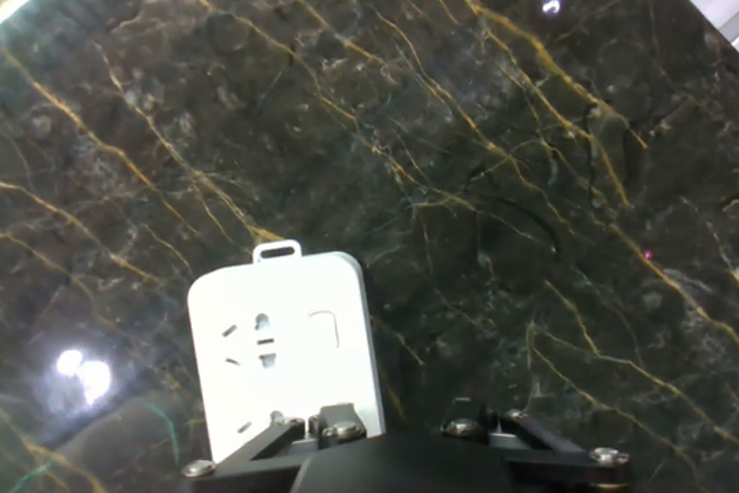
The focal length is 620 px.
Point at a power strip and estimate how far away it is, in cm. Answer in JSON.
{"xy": [278, 308], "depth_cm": 26.0}
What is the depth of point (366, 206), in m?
0.286
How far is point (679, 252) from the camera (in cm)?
28.8
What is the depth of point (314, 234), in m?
0.286
